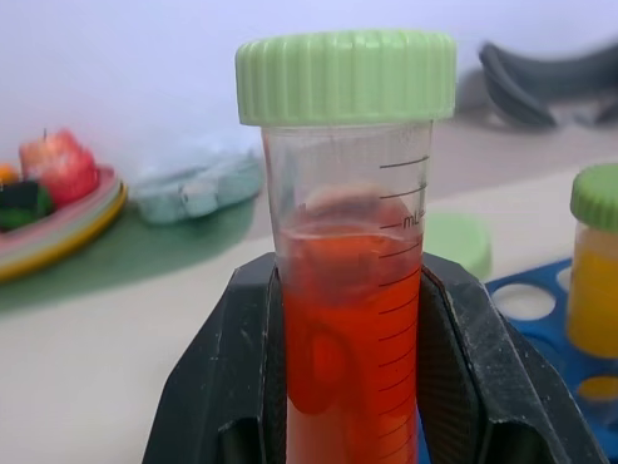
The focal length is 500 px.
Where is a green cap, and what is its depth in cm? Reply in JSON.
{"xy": [346, 78], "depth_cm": 6.4}
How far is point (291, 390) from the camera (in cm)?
8.6
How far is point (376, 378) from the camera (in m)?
0.079
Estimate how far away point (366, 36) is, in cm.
6.3
